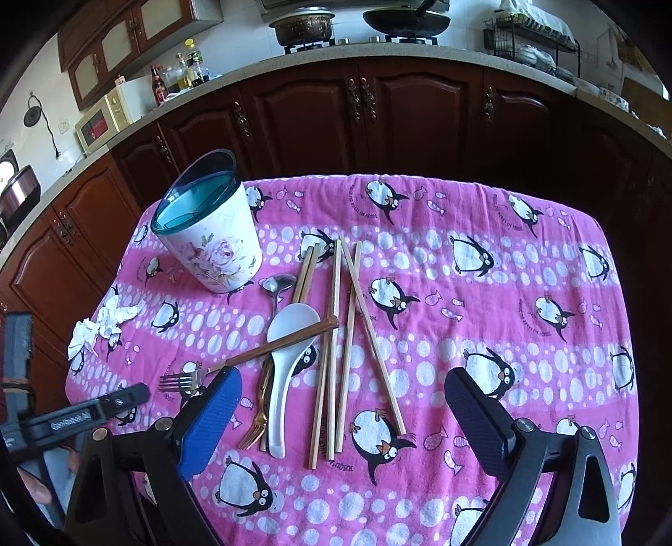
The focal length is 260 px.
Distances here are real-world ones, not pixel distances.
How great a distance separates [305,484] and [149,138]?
1269mm

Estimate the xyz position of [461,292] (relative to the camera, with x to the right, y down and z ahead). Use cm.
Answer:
(13.1, -0.6, 25.5)

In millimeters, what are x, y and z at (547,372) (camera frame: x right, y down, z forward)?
(197, 70, 178)

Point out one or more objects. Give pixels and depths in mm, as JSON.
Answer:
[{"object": "wooden chopsticks", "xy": [332, 350], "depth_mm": 230}]

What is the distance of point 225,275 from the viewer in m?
0.281

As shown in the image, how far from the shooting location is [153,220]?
235 mm

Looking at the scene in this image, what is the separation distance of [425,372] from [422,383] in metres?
0.010

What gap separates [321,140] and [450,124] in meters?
0.447

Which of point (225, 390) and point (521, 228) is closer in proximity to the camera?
point (225, 390)

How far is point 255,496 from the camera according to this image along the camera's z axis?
157mm

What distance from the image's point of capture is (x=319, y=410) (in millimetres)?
197

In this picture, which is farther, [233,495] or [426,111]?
[426,111]

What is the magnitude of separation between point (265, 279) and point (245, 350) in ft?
0.306

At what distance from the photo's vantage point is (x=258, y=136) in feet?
2.529

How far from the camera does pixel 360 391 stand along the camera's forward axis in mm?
208

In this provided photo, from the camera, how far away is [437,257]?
0.928ft

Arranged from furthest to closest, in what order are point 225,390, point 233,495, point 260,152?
point 260,152
point 233,495
point 225,390

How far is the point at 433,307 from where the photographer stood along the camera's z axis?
0.249m
